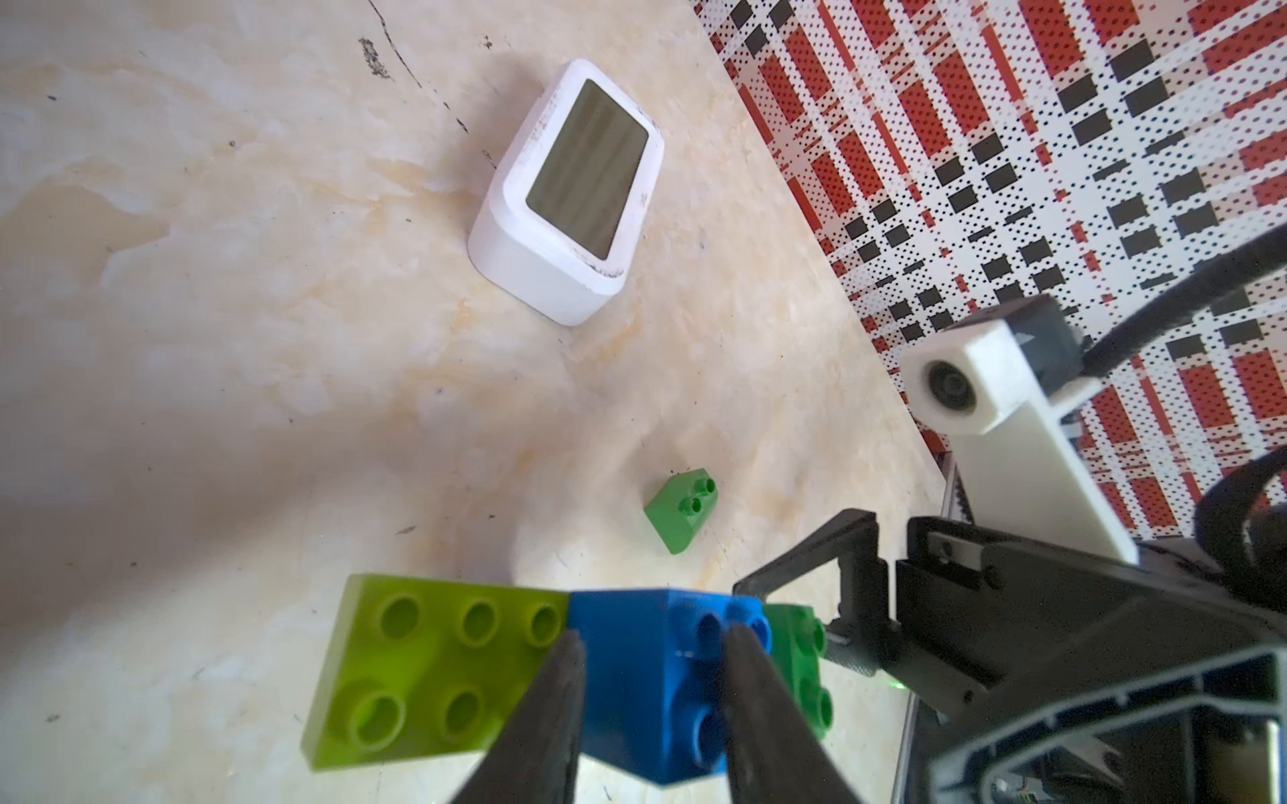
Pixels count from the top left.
Camera-wise, the lime brick seen at (431, 668) or the loose green brick seen at (682, 511), which is closer?
lime brick
Exceeds 2 centimetres in width: the loose green brick seen at (682, 511)? Return a boolean.
true
Guess how far the white clock seen at (570, 195) is from the lens. Use centimetres.
22.8
Tell me how long the loose green brick seen at (682, 511) is, end to end. Use centimetres.
4.3
The lime brick seen at (431, 668) and the loose green brick seen at (682, 511): distance? Use centimetres.
16.2
